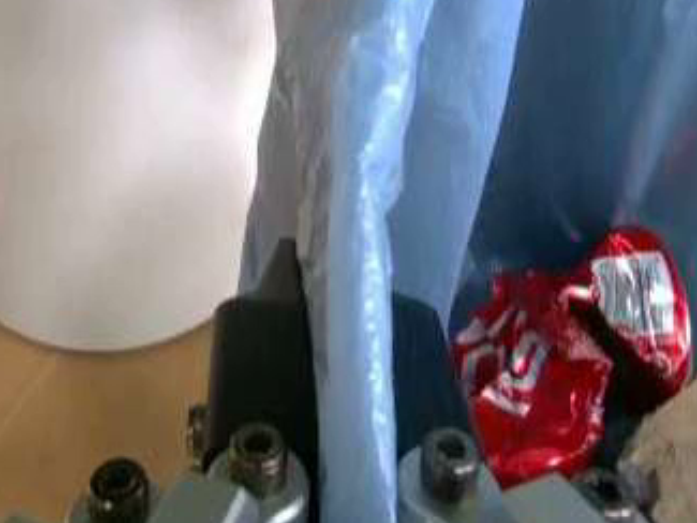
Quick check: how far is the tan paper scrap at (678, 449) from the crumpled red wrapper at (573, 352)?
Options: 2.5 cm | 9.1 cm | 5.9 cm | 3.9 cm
3.9 cm
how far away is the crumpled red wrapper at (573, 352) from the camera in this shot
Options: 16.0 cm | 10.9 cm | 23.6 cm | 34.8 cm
23.6 cm
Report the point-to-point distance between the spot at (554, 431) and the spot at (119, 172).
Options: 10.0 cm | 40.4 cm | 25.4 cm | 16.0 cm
25.4 cm
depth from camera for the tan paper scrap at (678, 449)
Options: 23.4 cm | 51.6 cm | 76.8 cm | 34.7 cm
23.4 cm
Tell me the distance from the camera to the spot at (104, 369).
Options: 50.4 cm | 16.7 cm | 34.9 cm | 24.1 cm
50.4 cm
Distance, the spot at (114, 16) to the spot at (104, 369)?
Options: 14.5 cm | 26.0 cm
26.0 cm
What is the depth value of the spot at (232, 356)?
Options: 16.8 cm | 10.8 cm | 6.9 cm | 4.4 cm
10.8 cm
